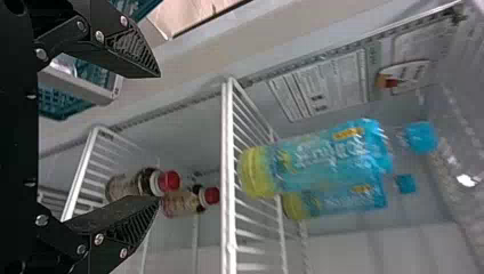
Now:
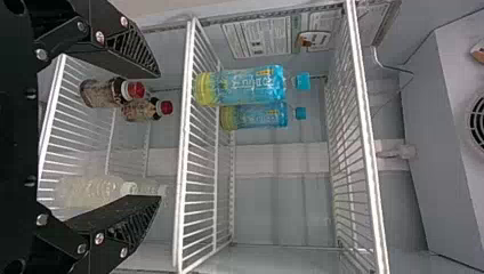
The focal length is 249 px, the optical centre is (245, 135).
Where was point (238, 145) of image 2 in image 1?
[312, 237]
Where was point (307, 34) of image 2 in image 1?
[392, 70]
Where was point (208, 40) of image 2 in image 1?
[253, 104]
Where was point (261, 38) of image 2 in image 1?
[324, 88]
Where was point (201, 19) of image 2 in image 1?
[240, 79]
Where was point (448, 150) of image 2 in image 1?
out of view
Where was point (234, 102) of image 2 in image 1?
[304, 187]
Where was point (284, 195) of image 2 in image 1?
out of view
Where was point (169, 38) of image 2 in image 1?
[203, 109]
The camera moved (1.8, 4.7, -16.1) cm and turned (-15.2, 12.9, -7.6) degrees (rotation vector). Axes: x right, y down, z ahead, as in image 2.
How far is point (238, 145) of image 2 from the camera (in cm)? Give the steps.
In image 1: (312, 237)
Lens distortion: small
Corrected for the turn = (312, 237) rotated by (15.2, -12.9, 7.6) degrees = (243, 168)
Shift in y = 168 - 145 = 23 px
Pixels from centre = 168 - 135 = 33 px
Depth = (focal length · move down - pixels from centre · move ahead) / shift = (249 · 4.7 - 33 · (-16.1)) / 23 = (1170.3 - (-531.3)) / 23 = 1701.6 / 23 = 74.0 cm
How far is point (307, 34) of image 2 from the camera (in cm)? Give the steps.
In image 1: (392, 70)
Lens distortion: small
Corrected for the turn = (392, 70) rotated by (15.2, -12.9, 7.6) degrees = (345, 21)
Shift in x = 345 - 307 = 38 px
Pixels from centre = 345 - 245 = 100 px
Depth = (focal length · move right - pixels from centre · move ahead) / shift = (249 · 1.8 - 100 · (-16.1)) / 38 = (448.2 - (-1610)) / 38 = 2058.2 / 38 = 54.2 cm
